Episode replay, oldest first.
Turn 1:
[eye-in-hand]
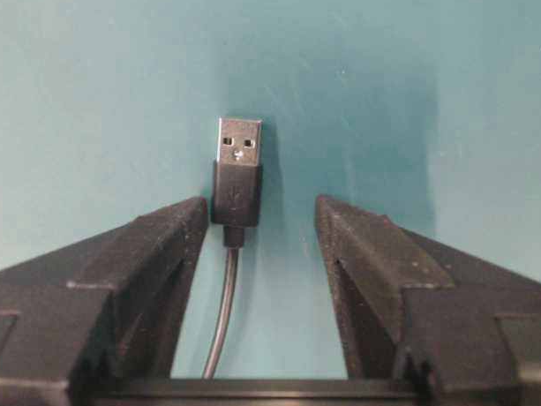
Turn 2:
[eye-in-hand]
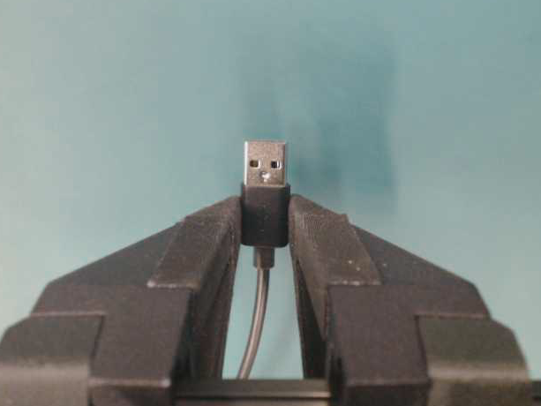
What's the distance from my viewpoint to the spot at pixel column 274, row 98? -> 0.182 m
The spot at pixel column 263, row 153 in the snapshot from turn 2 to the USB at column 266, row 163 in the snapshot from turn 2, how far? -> 0.003 m
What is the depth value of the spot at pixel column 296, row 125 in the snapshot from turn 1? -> 0.171 m
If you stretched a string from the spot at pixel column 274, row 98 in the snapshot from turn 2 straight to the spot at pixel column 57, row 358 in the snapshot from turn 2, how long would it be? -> 0.128 m
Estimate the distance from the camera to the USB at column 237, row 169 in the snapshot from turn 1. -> 0.163 m
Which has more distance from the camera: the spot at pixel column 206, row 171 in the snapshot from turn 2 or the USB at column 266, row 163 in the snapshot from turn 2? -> The spot at pixel column 206, row 171 in the snapshot from turn 2
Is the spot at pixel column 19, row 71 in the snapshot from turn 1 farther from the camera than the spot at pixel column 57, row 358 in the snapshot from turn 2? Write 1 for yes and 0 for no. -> 1
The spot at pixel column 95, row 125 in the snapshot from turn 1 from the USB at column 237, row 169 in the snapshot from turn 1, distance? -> 0.045 m
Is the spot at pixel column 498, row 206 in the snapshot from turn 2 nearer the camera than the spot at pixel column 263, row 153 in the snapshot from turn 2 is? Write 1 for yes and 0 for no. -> 0
